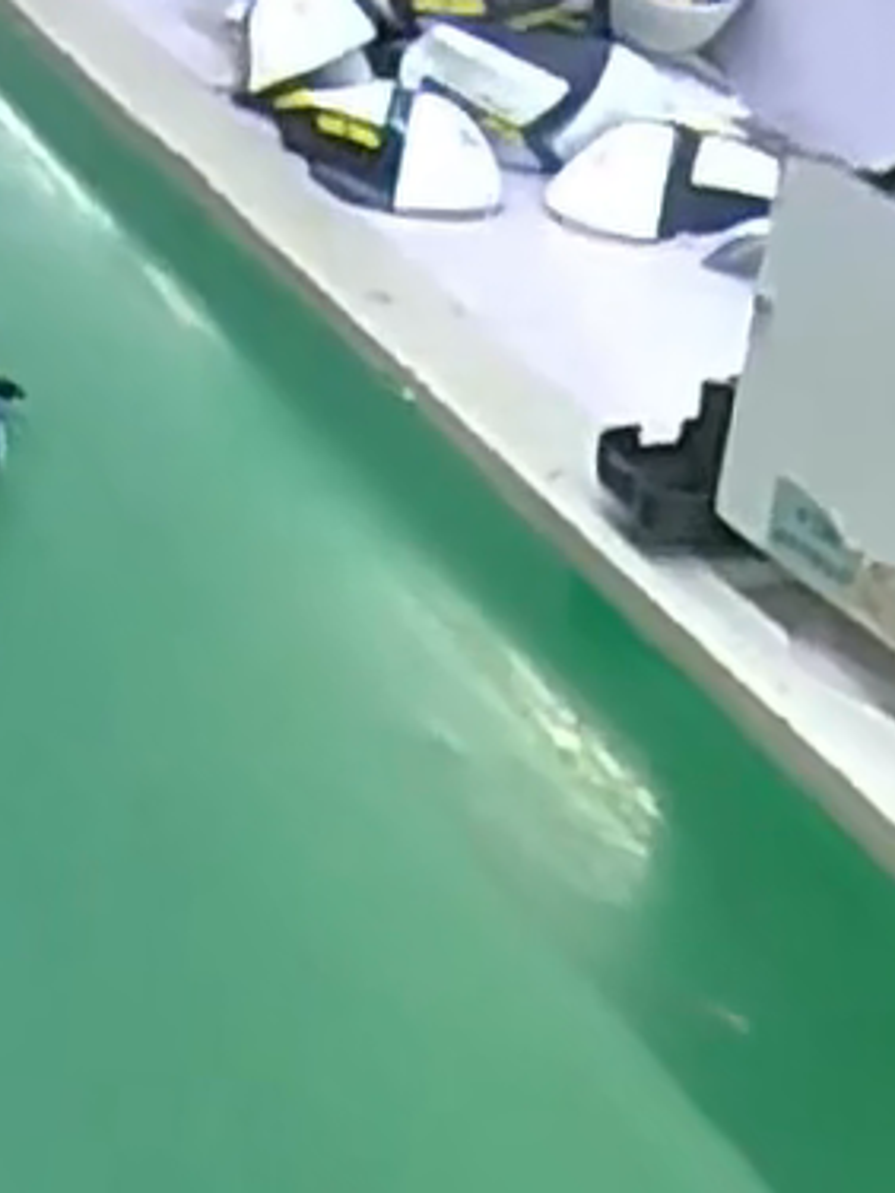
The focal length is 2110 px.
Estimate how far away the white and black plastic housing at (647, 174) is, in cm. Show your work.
Opposite edges: (545, 185), (777, 185)
Physical size ~ 10.3 cm
Apparent size = 777 - 545 = 232 px
Distance from the camera = focal length * physical size / apparent size = 2110 * 10.3 / 232 = 93.7 cm
